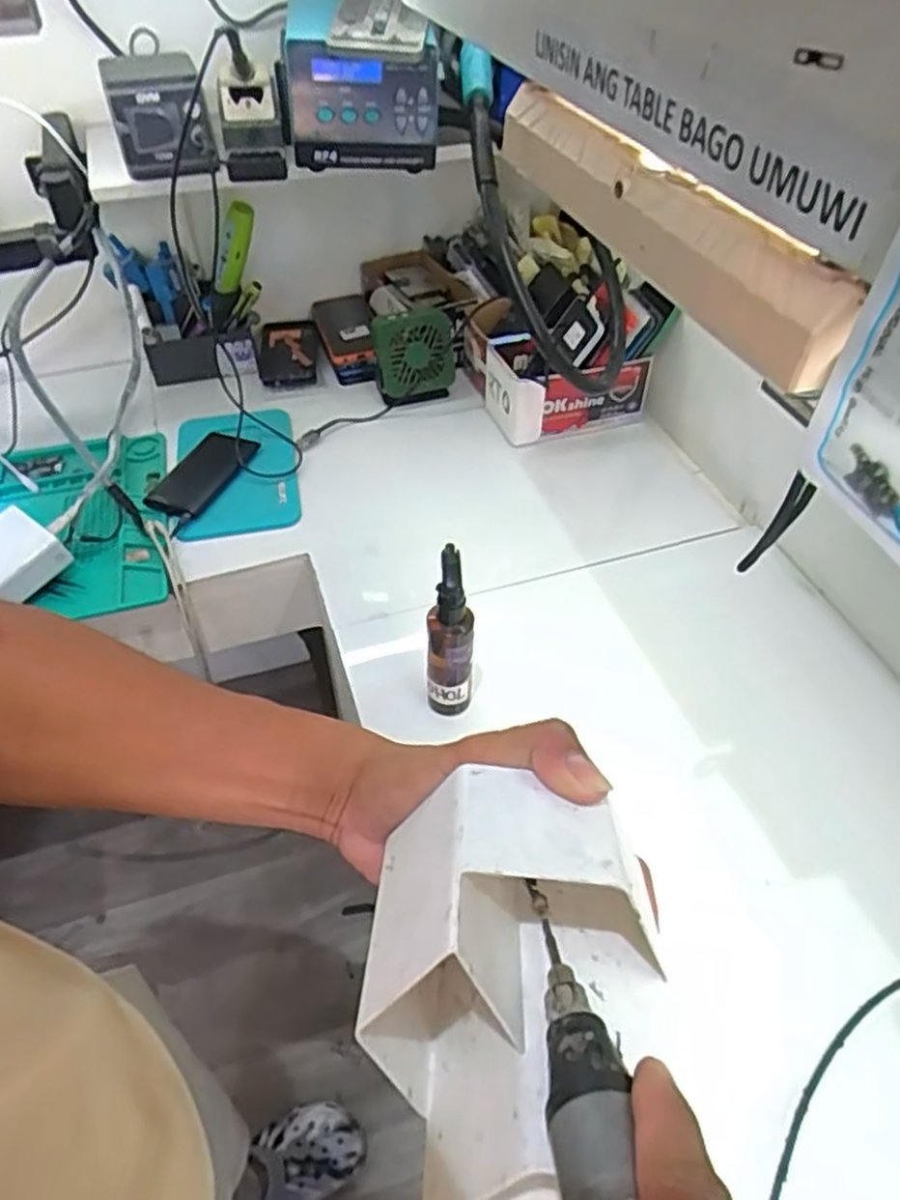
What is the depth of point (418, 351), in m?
0.935
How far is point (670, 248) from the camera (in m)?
0.352
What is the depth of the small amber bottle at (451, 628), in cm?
60.2
